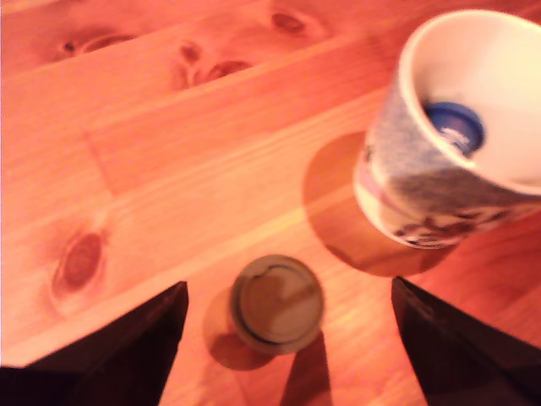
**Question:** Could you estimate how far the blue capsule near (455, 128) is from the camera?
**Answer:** around 18.5 cm

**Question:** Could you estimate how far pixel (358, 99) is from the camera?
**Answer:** around 23.3 cm

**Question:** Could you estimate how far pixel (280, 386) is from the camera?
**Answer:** around 16.6 cm

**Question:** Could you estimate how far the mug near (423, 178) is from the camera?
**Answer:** around 14.3 cm

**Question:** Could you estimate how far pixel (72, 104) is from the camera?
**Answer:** around 20.9 cm

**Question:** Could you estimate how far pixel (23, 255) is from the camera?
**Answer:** around 17.5 cm

